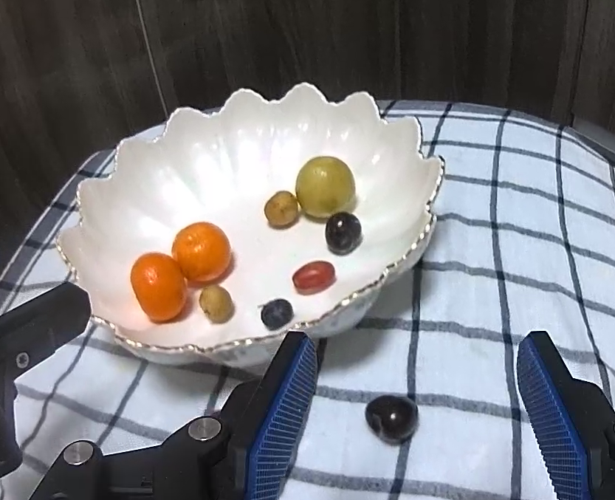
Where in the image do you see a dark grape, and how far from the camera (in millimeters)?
(390,419), 218 millimeters
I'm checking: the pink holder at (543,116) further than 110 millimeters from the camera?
No pink holder in view
